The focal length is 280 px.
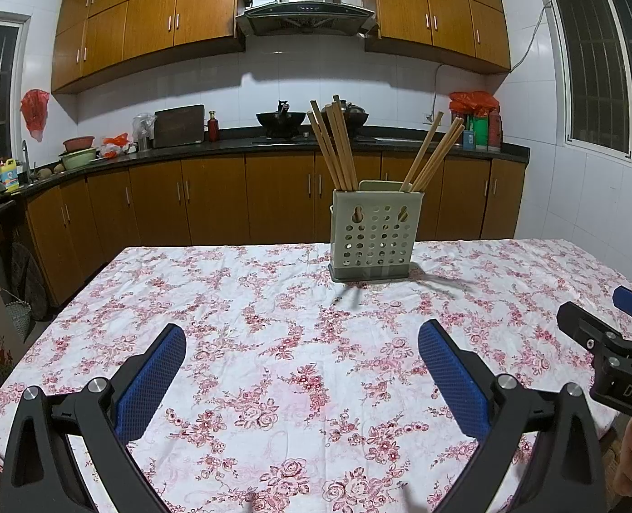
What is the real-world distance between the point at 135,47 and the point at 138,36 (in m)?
0.084

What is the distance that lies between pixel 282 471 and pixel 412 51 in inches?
88.68

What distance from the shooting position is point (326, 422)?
0.214m

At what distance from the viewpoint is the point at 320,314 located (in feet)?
1.169

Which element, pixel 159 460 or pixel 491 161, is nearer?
pixel 159 460

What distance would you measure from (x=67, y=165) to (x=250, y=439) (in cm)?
241.3

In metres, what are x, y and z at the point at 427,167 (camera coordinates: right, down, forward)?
(0.159, -0.124, 0.358)

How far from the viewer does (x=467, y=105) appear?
5.458 ft

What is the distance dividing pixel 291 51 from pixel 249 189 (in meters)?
1.128

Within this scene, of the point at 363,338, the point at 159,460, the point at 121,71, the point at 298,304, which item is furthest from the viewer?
the point at 121,71

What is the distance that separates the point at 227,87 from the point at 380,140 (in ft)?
3.791

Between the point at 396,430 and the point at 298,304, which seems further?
the point at 298,304

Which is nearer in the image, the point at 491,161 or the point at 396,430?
the point at 396,430

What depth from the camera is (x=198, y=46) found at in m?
1.322

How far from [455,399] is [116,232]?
1.998 metres

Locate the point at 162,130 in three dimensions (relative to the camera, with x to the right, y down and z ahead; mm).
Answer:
(-1133, -932, 1705)

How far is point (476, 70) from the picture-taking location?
165.4 cm

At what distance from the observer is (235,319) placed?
342mm

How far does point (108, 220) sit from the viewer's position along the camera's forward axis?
4.829 ft

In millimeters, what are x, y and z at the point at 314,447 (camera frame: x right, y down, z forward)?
(1, 156, 190)

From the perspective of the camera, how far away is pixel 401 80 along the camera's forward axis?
1755 millimetres

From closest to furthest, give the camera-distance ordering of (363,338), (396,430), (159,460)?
1. (159,460)
2. (396,430)
3. (363,338)

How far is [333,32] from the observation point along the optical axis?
1.521 meters
